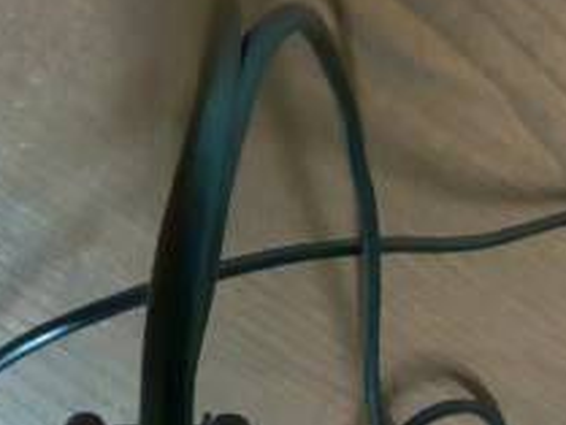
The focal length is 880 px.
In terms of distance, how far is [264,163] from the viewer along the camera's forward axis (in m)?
0.280

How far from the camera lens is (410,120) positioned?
29.4cm

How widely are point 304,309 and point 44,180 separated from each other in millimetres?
92

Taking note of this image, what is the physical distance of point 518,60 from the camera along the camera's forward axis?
0.997ft

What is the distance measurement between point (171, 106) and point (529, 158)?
0.122 metres

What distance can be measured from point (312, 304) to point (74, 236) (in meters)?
0.079

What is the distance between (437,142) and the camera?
0.973 ft

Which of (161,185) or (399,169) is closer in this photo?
(161,185)

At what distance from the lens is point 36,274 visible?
0.857 feet

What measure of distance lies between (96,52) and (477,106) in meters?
0.127

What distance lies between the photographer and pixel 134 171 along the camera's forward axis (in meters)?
0.268

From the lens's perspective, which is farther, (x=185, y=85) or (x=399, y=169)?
(x=399, y=169)

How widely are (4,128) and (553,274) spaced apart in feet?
0.615

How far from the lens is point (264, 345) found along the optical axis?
0.283 m

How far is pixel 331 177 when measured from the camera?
0.941 ft

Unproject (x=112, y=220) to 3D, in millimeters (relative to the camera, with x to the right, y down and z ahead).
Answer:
(-53, 2, 267)

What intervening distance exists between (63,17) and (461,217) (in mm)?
144

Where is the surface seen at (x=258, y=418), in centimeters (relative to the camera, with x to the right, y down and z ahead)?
(-0.9, 6.5, 28.4)

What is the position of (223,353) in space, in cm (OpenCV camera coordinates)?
(-2.0, 4.4, 28.0)

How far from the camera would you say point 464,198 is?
0.301 meters
